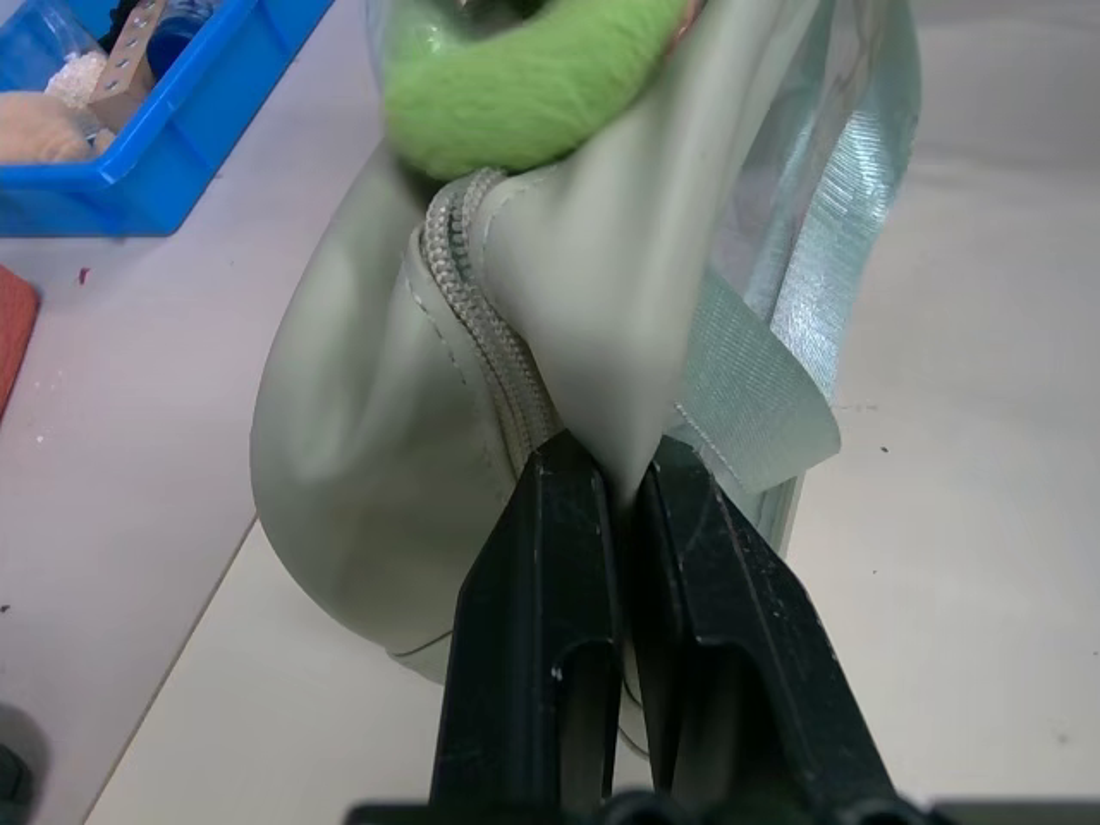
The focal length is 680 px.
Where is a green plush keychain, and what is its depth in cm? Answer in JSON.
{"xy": [513, 98], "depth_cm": 8.8}
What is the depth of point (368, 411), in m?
0.10
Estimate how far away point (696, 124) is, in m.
0.08
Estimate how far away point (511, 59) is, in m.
0.09
